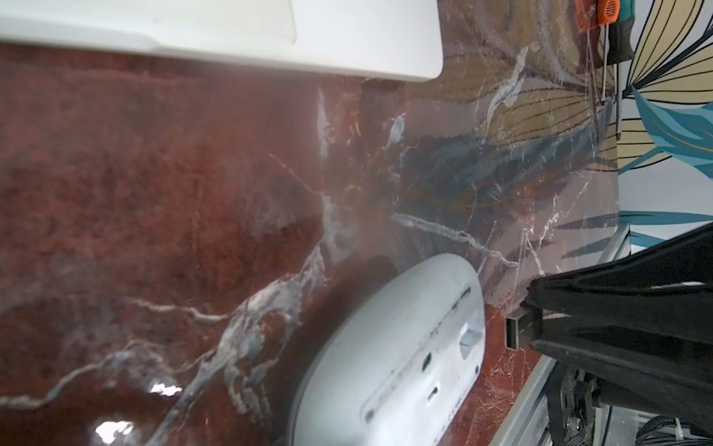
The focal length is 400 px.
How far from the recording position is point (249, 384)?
10.2 cm

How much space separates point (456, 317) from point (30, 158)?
12.8 centimetres

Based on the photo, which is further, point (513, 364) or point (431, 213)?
point (513, 364)

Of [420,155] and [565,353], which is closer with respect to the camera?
[565,353]

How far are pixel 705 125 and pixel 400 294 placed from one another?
61.5 centimetres

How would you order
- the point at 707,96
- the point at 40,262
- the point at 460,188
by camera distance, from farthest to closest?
the point at 707,96, the point at 460,188, the point at 40,262

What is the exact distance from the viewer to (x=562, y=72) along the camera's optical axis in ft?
1.198

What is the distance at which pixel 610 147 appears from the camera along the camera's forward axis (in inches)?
20.92

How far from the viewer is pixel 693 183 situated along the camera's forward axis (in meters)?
0.588

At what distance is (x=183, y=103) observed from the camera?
0.307 feet

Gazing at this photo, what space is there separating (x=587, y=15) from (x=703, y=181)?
29.0cm

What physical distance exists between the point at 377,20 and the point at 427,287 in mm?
84

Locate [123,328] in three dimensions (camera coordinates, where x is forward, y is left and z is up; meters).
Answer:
(0.077, 0.050, -0.021)

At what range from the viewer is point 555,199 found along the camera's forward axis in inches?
13.53

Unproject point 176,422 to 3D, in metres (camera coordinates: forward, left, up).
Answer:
(0.085, 0.043, -0.045)

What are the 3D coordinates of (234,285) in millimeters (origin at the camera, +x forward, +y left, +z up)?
(101, 33, -16)

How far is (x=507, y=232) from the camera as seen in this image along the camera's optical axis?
0.261 meters

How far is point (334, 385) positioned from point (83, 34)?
0.088 m

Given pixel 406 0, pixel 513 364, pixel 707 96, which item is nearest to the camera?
pixel 406 0

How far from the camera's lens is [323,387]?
96 mm

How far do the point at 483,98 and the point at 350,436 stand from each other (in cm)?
19.3

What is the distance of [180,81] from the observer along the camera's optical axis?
0.093m

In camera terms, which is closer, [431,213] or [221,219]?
[221,219]
